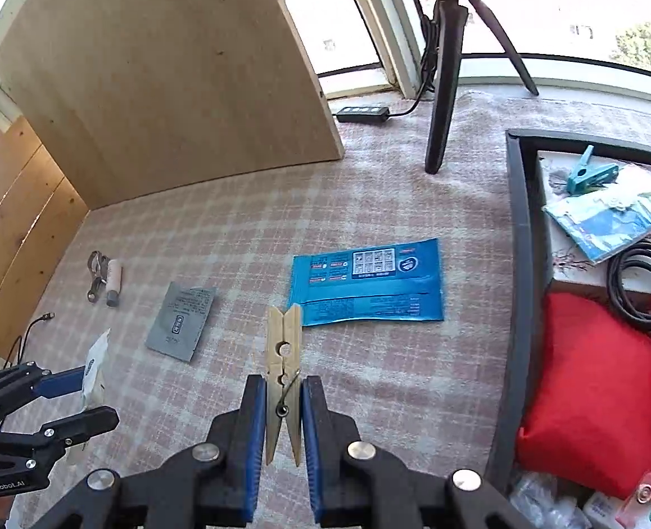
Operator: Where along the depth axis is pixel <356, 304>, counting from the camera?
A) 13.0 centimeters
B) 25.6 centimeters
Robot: B
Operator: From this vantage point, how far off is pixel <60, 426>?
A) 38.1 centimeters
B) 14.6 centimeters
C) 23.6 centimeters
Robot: B
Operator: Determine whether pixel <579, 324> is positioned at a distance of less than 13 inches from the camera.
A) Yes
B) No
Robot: A
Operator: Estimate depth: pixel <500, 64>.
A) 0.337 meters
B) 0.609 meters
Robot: A
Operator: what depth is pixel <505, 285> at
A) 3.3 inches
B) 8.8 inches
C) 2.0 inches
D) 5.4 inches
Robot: B
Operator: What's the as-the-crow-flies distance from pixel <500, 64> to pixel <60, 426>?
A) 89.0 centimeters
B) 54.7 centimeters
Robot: B
